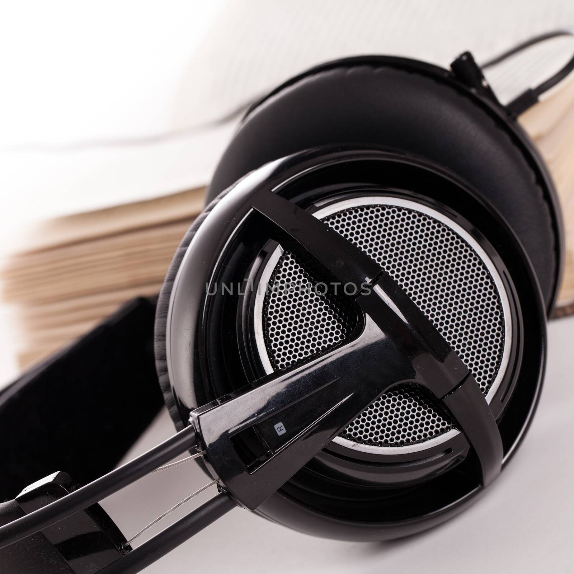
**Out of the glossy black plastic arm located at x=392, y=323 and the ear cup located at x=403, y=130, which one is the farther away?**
the ear cup

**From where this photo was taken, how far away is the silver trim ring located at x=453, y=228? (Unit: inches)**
7.9 inches

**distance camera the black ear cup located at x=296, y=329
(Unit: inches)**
7.3 inches

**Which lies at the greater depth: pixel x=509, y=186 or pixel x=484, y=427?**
pixel x=509, y=186

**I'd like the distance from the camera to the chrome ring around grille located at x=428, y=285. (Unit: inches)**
7.6 inches

